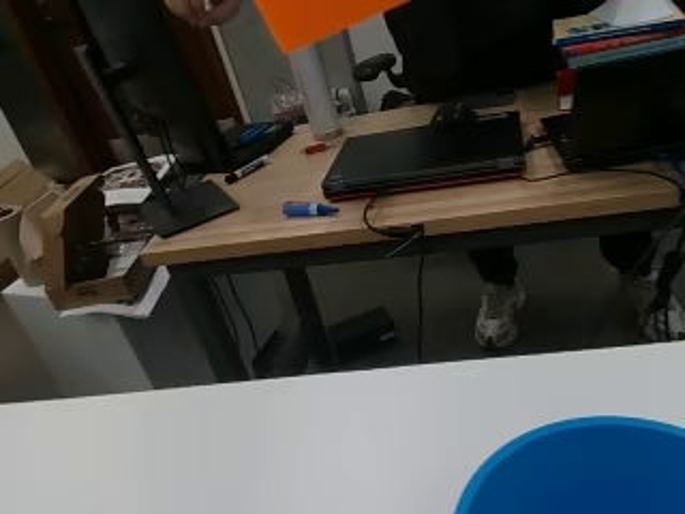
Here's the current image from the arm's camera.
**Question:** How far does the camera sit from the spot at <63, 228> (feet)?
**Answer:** The depth is 4.6 feet.

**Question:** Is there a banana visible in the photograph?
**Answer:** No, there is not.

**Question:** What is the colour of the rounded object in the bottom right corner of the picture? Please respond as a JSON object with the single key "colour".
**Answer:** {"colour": "blue"}

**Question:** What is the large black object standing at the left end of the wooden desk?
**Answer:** It is a monitor on a stand.

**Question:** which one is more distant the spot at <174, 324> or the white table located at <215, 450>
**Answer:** It would be the spot at <174, 324>.

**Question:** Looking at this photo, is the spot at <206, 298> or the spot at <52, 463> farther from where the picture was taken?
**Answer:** The spot at <206, 298> is farther.

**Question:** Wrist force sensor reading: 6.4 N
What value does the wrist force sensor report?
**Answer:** 6.4 N

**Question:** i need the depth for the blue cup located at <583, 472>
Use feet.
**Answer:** That's 1.2 feet.

